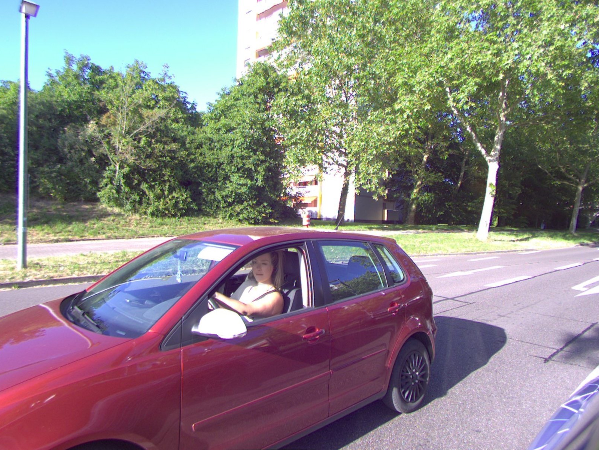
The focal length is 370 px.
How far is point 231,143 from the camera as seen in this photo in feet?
75.2

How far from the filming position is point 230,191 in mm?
21321

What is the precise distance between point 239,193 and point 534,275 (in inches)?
606

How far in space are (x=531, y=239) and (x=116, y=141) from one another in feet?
89.6

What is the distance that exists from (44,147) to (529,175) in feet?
159

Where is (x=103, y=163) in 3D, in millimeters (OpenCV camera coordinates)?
(-10702, -3215, 19578)

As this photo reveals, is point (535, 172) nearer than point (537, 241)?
No

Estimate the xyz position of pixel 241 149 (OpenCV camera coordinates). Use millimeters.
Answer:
(-3596, -4475, 22551)

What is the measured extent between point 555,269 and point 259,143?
16235 mm

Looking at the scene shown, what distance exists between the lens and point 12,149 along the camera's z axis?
17491mm

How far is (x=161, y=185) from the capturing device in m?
20.0

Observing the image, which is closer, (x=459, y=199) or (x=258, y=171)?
(x=258, y=171)

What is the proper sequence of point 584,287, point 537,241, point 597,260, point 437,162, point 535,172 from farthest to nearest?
point 535,172, point 437,162, point 537,241, point 597,260, point 584,287

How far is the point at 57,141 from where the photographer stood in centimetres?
1928

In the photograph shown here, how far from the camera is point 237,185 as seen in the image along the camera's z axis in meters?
21.6

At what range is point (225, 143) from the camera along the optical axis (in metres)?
23.1

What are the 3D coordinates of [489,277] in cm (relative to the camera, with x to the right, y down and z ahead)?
(528, 140, 1076)

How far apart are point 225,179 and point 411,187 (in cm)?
2693

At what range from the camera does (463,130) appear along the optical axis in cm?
2854

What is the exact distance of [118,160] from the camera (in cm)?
1859

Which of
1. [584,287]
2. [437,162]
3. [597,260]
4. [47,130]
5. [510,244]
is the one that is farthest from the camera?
[437,162]

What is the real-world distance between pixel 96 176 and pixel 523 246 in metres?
23.5

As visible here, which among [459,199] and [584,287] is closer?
[584,287]
